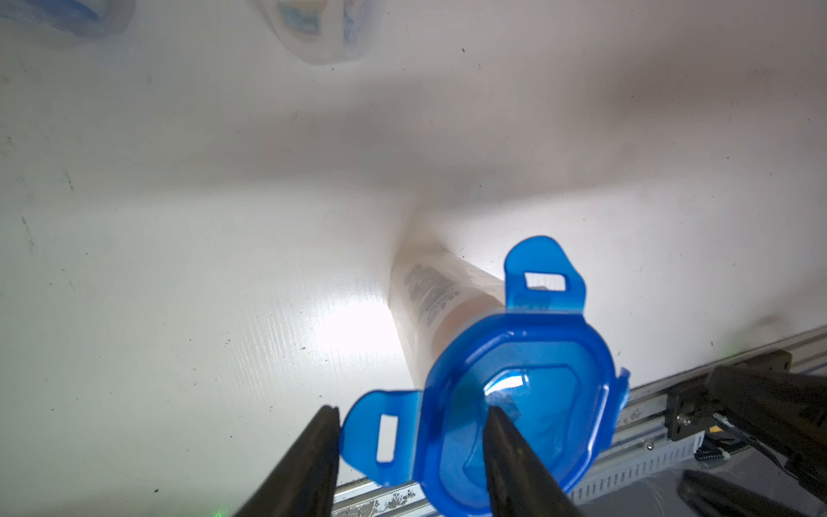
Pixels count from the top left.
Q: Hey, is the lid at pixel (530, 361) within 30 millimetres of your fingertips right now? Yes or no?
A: no
